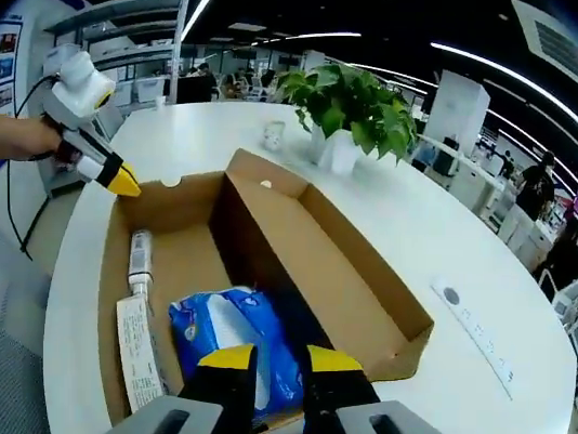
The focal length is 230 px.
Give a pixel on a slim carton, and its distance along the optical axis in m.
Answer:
(135,350), 0.117 m

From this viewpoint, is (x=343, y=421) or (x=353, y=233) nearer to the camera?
(x=343, y=421)

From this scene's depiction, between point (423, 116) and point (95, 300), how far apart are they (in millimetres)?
6305

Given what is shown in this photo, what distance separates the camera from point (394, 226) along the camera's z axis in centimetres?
45.5

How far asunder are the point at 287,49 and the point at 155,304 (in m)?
6.894

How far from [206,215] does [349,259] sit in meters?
0.216

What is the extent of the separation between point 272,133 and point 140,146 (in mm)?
413

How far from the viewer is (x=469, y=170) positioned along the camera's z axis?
2190 mm

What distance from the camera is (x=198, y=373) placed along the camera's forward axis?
0.069 m

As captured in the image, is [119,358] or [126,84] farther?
[126,84]

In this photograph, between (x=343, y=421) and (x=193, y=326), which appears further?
(x=193, y=326)

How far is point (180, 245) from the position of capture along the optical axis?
29.1cm

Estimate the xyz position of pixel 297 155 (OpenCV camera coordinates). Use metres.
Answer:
(0.025, -0.187, 0.676)

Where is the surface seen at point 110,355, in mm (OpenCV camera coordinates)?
(-124, 93, 101)

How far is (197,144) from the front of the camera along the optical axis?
0.629 meters

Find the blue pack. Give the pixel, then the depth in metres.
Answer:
(231, 328), 0.160 metres

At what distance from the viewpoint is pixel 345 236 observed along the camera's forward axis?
1.056 ft

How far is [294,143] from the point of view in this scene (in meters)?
0.784

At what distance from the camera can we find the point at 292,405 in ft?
0.386
